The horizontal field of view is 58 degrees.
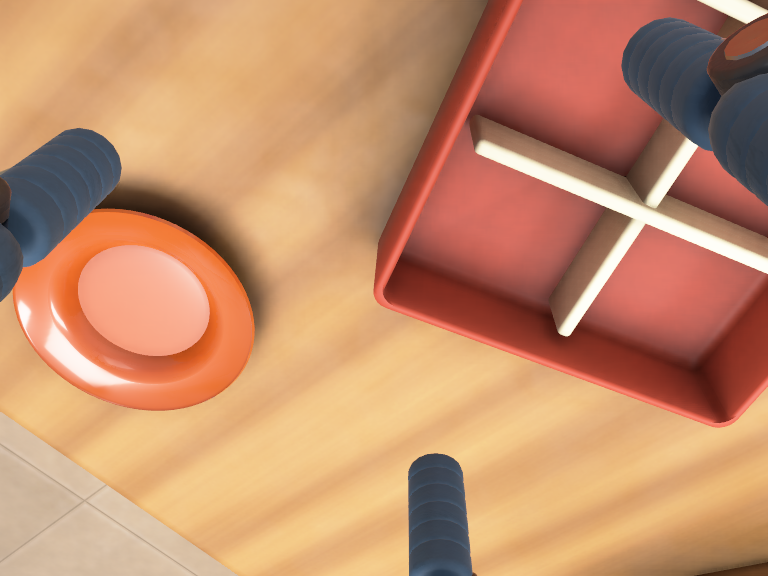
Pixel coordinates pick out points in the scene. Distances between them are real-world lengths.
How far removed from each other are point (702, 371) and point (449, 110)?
182mm

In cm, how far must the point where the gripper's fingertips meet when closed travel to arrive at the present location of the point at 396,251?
9.7

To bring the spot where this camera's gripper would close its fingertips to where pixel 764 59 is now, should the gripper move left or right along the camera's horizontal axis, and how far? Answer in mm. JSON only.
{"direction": "right", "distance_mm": 51}

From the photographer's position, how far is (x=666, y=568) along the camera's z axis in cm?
42.0

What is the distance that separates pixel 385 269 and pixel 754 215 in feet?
0.524

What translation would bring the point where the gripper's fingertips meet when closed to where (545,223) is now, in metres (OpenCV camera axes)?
(0.068, -0.020, 0.132)

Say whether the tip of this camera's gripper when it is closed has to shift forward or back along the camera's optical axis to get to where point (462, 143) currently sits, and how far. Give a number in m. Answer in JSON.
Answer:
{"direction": "forward", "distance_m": 0.115}

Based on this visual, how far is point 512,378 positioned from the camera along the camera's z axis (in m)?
0.350

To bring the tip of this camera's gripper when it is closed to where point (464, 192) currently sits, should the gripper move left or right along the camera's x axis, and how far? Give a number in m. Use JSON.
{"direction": "right", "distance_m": 0.032}

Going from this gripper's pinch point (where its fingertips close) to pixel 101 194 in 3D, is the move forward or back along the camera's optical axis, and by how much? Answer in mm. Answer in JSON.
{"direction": "back", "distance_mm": 21}

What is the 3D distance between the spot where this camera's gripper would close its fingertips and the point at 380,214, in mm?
141

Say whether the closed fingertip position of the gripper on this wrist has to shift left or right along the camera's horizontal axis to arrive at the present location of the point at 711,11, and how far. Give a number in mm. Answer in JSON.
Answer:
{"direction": "right", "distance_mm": 118}

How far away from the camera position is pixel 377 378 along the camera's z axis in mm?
353

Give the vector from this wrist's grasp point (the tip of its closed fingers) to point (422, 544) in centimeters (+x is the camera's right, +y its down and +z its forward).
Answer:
(0.8, 7.2, 0.6)

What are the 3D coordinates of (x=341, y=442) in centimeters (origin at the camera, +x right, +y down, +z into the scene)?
(-2.3, 8.4, 37.7)

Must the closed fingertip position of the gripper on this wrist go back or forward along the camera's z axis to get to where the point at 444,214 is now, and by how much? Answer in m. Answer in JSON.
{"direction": "forward", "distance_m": 0.132}

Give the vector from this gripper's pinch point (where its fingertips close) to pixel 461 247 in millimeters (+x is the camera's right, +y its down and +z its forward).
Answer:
(33, -10, 140)

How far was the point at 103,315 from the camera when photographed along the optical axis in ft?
1.094

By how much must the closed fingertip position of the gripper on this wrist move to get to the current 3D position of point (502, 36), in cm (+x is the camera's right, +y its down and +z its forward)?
(3.6, -7.3, 5.5)

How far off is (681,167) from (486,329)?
0.097m
